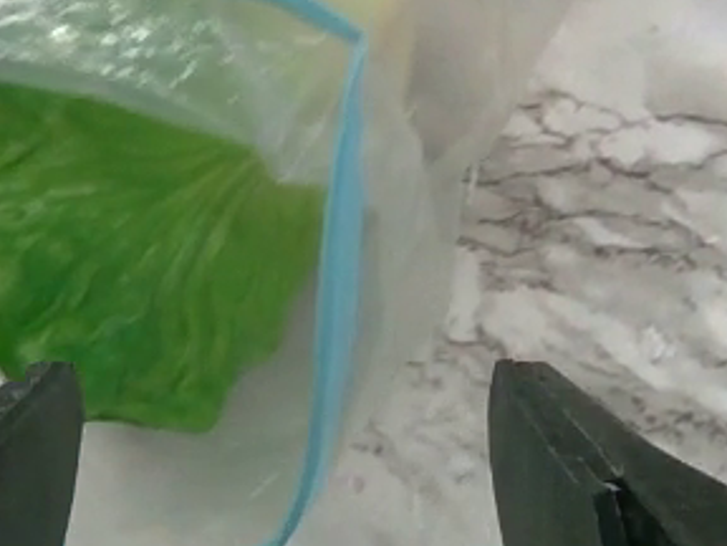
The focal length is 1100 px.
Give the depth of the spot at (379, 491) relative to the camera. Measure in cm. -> That's 33.8 centimetres.
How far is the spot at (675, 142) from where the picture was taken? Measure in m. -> Roughly 0.336 metres from the viewpoint.
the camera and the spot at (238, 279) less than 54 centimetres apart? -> yes
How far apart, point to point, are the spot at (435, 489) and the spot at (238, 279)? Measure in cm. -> 9.7 centimetres
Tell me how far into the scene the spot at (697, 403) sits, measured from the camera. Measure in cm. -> About 31.8 centimetres from the camera.
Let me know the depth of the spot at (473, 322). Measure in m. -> Close to 0.341 metres.
